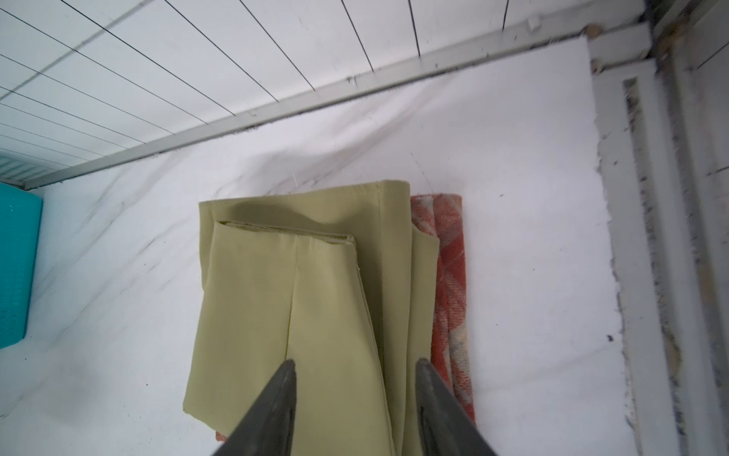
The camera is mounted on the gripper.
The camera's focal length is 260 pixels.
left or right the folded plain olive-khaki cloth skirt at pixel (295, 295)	Left.
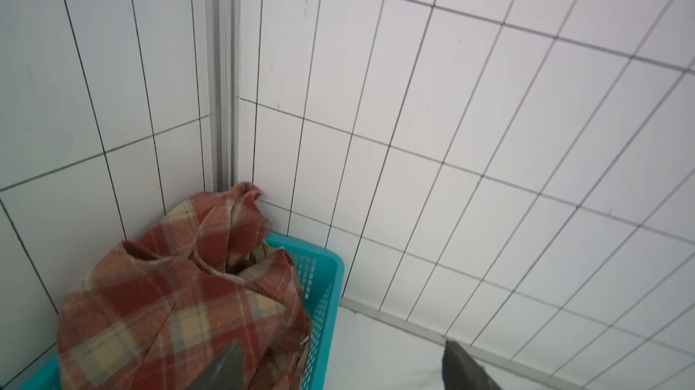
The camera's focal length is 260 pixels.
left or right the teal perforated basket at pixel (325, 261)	Left.
